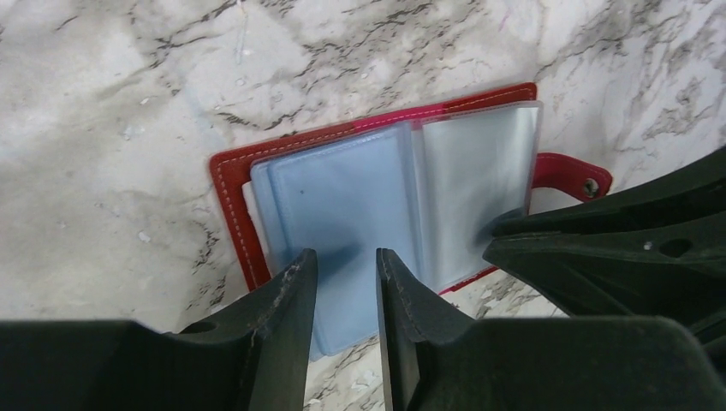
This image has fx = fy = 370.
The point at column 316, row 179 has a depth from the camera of 0.146 m.
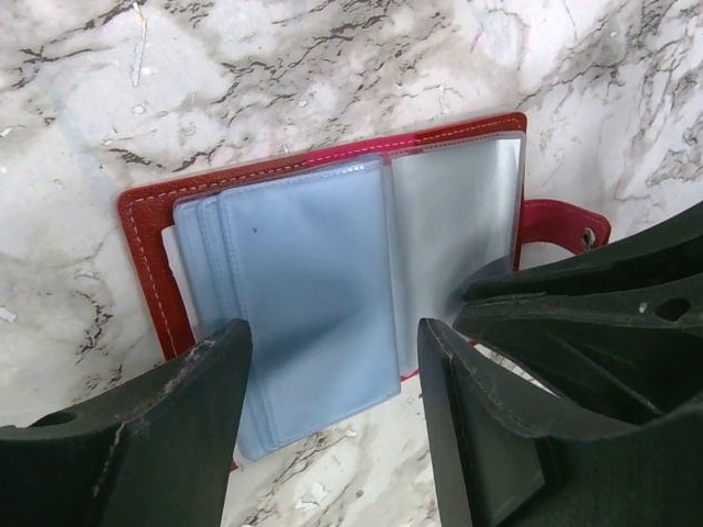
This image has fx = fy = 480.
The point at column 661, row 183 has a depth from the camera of 0.285 m.
